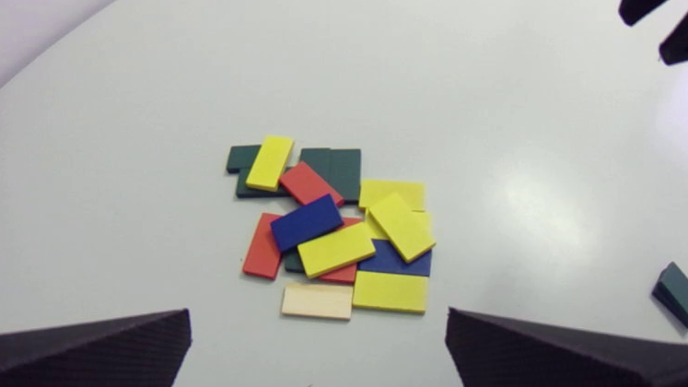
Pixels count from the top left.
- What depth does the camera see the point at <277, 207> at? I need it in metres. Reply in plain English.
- 0.274m or so.
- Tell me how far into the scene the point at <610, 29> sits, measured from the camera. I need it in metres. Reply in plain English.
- Depth: 0.359m.
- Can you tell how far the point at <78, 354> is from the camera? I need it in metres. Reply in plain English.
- Its depth is about 0.056m.
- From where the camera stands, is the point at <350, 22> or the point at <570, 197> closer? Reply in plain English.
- Closer: the point at <570, 197>
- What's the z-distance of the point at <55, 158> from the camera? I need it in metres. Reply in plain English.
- Roughly 0.326m.
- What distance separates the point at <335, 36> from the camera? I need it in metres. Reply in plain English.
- Maybe 0.368m.
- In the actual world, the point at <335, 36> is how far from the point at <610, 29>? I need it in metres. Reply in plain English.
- About 0.296m, straight-line.
